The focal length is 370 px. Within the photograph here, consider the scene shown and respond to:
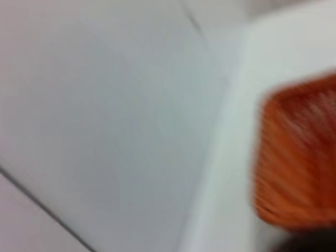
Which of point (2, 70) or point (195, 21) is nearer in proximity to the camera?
point (2, 70)

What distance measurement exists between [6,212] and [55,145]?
0.078 m

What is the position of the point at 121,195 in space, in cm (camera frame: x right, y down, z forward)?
(-5.5, 8.3, 43.7)

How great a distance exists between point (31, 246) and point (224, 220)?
26.3 cm

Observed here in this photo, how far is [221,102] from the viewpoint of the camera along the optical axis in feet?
2.212

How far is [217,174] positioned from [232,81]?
21.9cm

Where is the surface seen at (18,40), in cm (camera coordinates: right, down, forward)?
(-14.1, -8.1, 35.0)

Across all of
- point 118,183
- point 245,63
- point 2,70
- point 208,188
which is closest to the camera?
point 2,70

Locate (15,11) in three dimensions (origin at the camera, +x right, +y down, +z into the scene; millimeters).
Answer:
(-144, -109, 351)

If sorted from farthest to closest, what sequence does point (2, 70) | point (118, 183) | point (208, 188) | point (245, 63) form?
point (245, 63) → point (208, 188) → point (118, 183) → point (2, 70)

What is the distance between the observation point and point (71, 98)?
393mm

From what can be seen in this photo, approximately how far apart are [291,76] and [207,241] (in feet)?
1.039

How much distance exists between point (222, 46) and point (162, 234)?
1.256ft

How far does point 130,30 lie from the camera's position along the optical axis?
0.492 meters

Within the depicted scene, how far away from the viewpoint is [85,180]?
39.6cm

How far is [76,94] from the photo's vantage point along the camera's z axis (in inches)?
15.71

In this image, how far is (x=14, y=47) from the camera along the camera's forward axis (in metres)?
0.345

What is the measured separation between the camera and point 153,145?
19.71 inches

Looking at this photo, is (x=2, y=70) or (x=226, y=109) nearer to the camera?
(x=2, y=70)

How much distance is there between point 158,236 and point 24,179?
0.206m

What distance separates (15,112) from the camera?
0.338 meters

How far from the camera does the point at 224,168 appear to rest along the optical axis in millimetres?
575

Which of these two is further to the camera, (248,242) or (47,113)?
(248,242)
